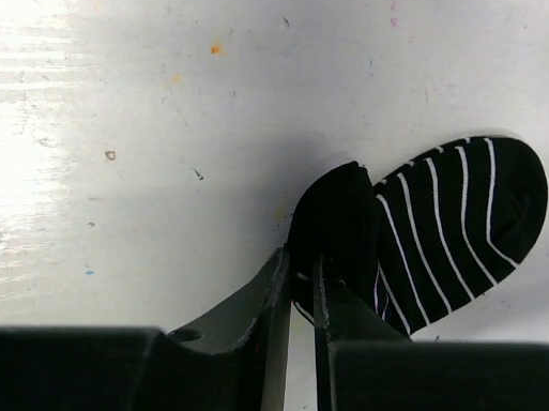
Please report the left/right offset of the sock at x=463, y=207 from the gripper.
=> 6.6cm to the right
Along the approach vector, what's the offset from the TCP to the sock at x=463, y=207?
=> 3.3cm
